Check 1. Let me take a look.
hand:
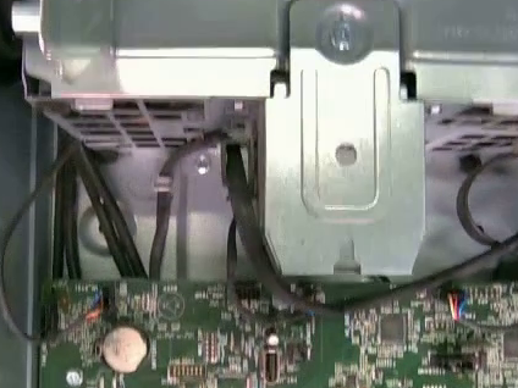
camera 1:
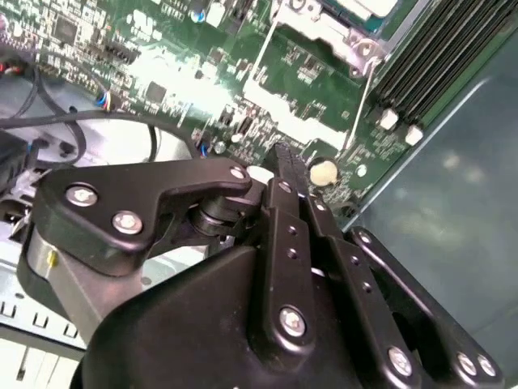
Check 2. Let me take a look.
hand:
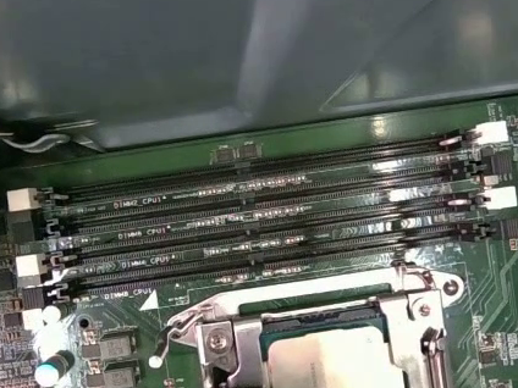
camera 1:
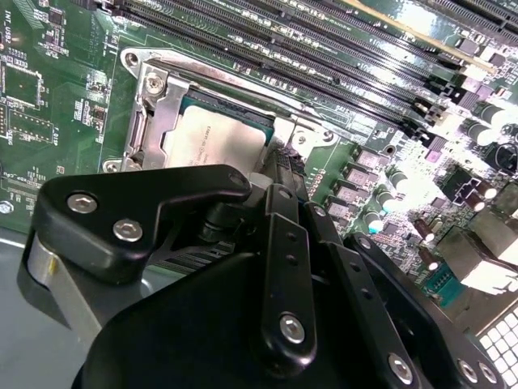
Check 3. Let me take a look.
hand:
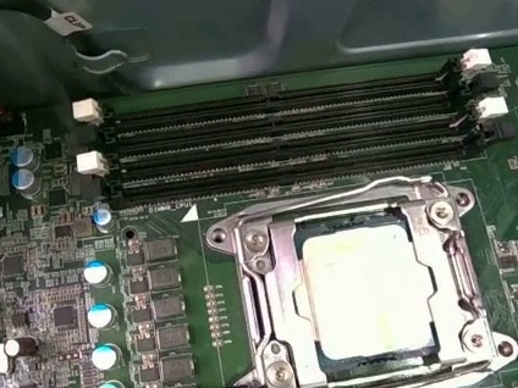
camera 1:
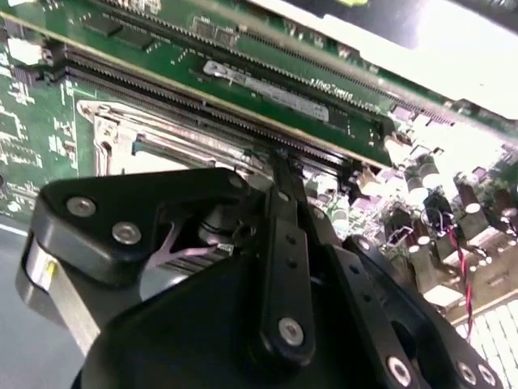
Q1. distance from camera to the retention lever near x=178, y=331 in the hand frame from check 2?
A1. Approximately 6.3 inches

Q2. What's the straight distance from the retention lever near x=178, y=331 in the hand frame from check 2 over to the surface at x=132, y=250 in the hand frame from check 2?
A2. Approximately 1.2 inches

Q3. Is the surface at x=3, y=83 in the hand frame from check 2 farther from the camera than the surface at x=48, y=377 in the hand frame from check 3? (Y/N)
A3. N

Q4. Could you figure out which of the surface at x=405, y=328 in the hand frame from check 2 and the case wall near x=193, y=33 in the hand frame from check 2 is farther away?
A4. The surface at x=405, y=328 in the hand frame from check 2

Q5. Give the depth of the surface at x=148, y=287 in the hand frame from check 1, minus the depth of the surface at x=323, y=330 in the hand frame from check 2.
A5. 2.3 inches

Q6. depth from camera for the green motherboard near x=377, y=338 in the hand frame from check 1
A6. Approximately 8.9 inches

